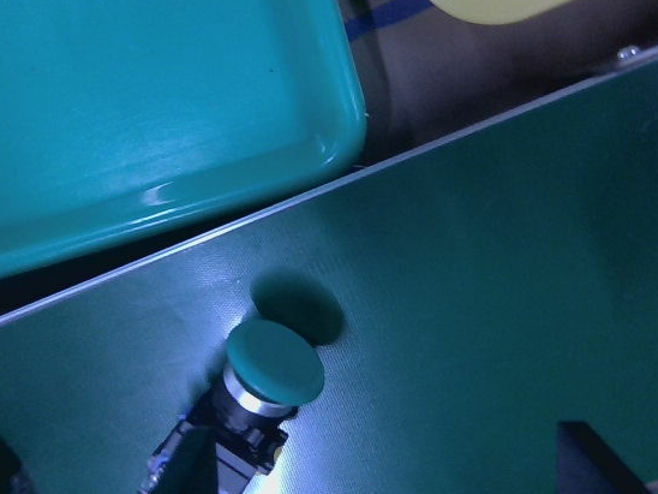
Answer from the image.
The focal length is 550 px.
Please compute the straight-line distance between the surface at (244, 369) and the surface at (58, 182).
15.7 centimeters
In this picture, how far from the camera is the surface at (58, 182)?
28.1 centimeters
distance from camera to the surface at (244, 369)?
19.4 centimeters
